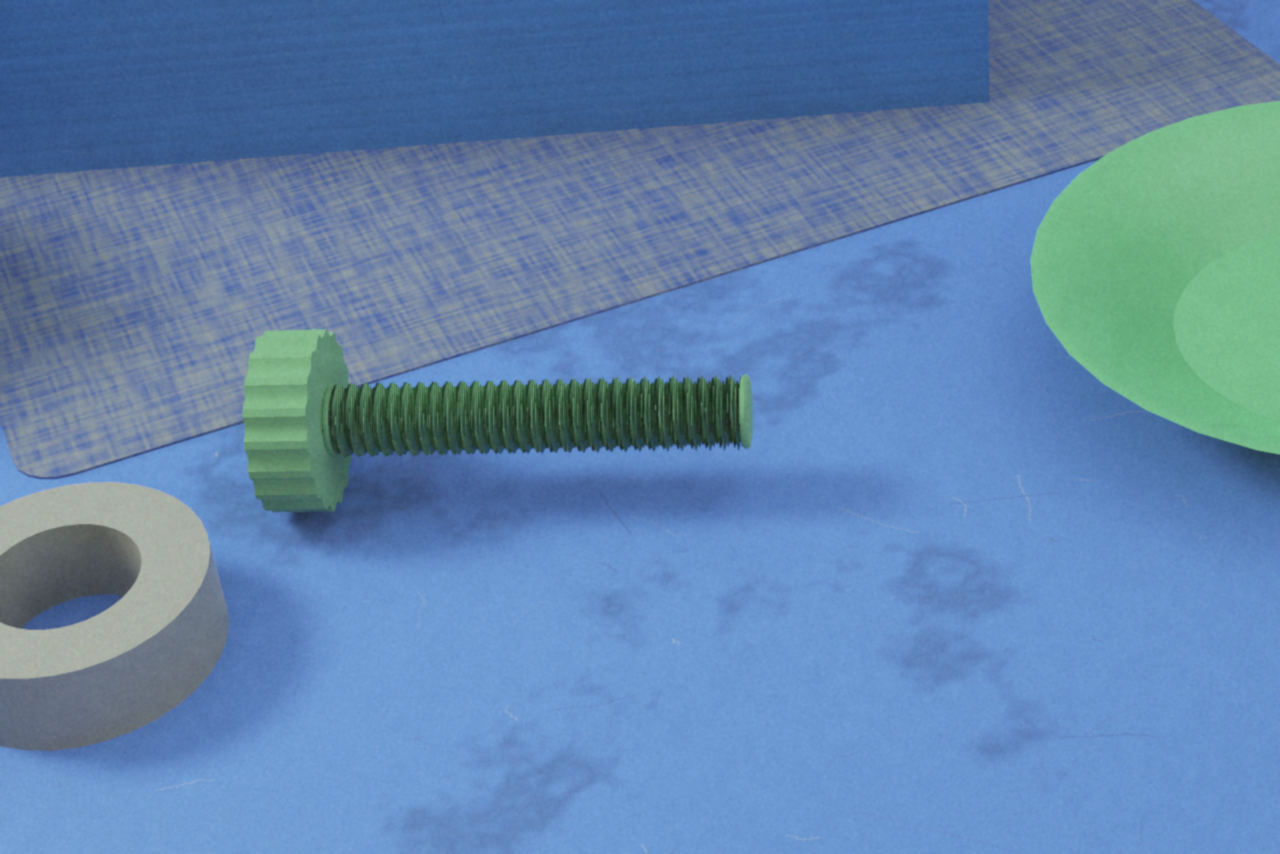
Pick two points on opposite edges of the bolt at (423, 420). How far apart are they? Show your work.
Physical size ≈ 10.4 cm
Opposite edges: (243, 420), (752, 420)
Apparent size = 752 − 243 = 509 px
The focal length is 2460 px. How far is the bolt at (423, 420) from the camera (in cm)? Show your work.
Depth = focal length × physical size ÷ apparent size = 2460 × 10.4 ÷ 509 = 50.3 cm
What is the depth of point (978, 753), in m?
0.449
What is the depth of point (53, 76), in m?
0.633
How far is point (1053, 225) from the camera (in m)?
0.548
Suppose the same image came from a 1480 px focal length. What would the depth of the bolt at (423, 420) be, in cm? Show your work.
Depth = focal length × physical size ÷ apparent size = 1480 × 10.4 ÷ 509 = 30.2 cm
